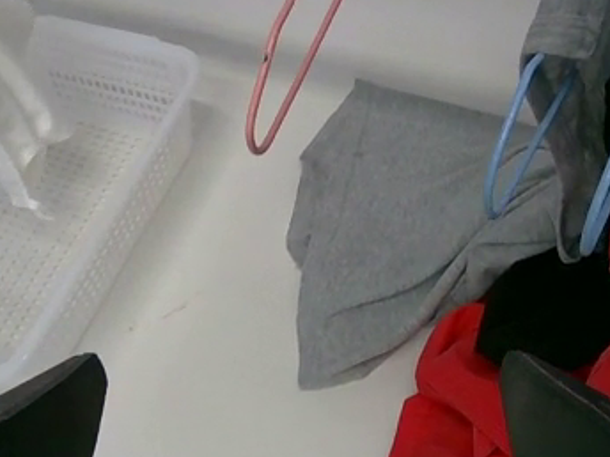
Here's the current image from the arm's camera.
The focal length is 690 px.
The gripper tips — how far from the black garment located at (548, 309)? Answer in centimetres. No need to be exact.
That's about 35 cm.
